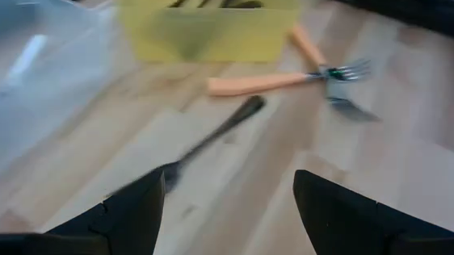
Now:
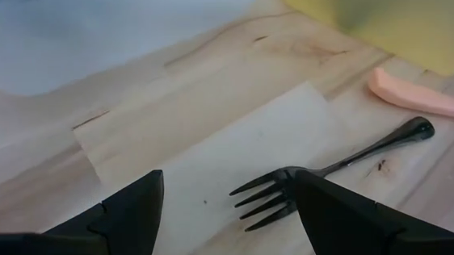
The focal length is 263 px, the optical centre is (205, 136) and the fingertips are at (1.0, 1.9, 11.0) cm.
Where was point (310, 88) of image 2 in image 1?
[168, 109]
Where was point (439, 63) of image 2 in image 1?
[261, 55]
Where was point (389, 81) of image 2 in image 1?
[222, 82]
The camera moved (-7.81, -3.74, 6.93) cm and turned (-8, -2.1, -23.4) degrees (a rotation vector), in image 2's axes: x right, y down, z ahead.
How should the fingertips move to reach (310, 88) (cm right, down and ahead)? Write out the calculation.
Same point in image 1: (168, 109)
Lens distortion: small
Corrected for the turn = (168, 109) rotated by (8, 2.1, 23.4) degrees = (198, 61)
Parallax in x = 198 - 310 = -112 px
Pixels from centre = 198 - 205 = -7 px
Depth = (focal length * move right - pixels from centre * move ahead) / parallax = (263 * (-7.81) - (-7) * 6.93) / (-112) = (-2054.03 - (-48.51)) / (-112) = -2005.52 / (-112) = 17.9 cm
Right of the camera = (x - centre x) * depth / focal length = (310 - 205) * 17.9 / 263 = 7.1 cm
Down from the camera = (y - centre y) * depth / focal length = (88 - 136) * 17.9 / 263 = -3.3 cm
Offset = (right, down, depth) - fingertips = (7.1, -3.3, 17.9) - (1.0, 1.9, 11.0) = (6.1, -5.2, 6.9) cm
Is that point where the fingertips would close? no
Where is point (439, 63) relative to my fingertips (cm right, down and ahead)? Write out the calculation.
Same point in image 1: (261, 55)
Lens distortion: small
Corrected for the turn = (261, 55) rotated by (8, 2.1, 23.4) degrees = (311, 46)
Parallax in x = 311 - 439 = -128 px
Pixels from centre = 311 - 205 = 106 px
Depth = (focal length * move right - pixels from centre * move ahead) / parallax = (263 * (-7.81) - 106 * 6.93) / (-128) = (-2054.03 - 734.58) / (-128) = -2788.61 / (-128) = 21.8 cm
Right of the camera ~ 19.7 cm
Down from the camera ~ -6.1 cm
Offset = (right, down, depth) - fingertips = (19.7, -6.1, 21.8) - (1.0, 1.9, 11.0) = (18.7, -8.0, 10.8) cm
Is that point where the fingertips would close? no
